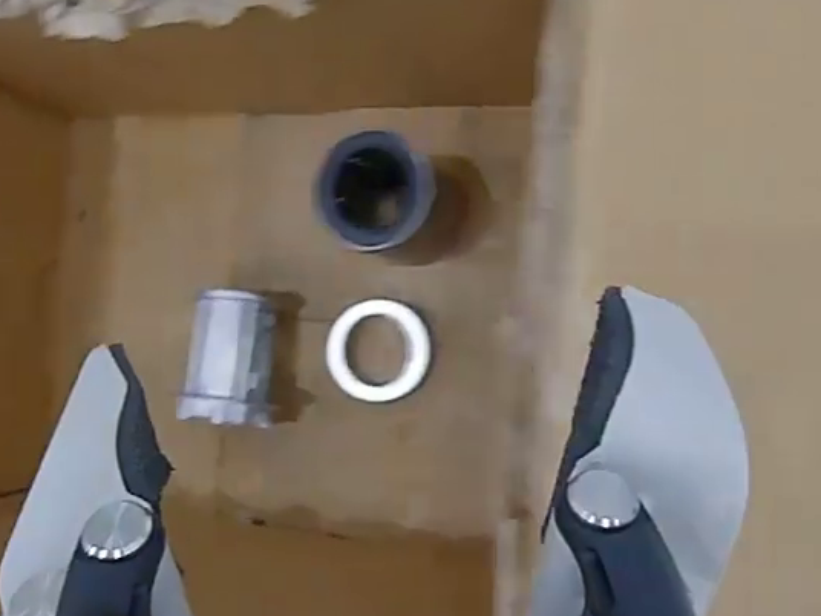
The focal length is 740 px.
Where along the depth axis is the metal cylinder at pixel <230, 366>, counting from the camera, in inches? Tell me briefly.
Roughly 14.0 in from the viewpoint.

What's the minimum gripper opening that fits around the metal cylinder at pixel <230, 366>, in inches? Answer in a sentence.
It measures about 1.5 in.

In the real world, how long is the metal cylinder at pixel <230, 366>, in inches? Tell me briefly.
Best guess, 2.5 in.

